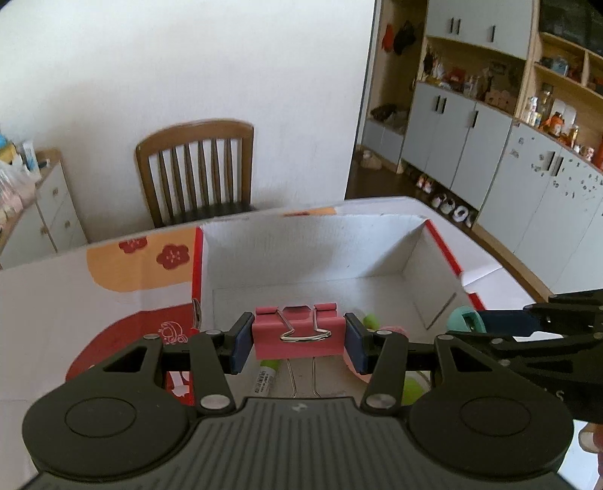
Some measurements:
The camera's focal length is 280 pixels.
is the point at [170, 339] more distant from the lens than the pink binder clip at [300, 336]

Yes.

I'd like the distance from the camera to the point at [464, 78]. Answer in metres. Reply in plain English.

The camera is separated from the point at [464, 78] by 1.813 metres.

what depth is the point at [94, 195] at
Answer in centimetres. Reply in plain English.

The point at [94, 195] sits 89.0 centimetres from the camera.

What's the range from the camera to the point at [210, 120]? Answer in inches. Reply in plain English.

The depth of the point at [210, 120] is 36.2 inches.

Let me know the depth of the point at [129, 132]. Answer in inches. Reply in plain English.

The point at [129, 132] sits 32.4 inches from the camera.

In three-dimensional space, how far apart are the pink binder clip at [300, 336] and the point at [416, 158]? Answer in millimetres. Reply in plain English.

The pink binder clip at [300, 336] and the point at [416, 158] are 2600 millimetres apart.

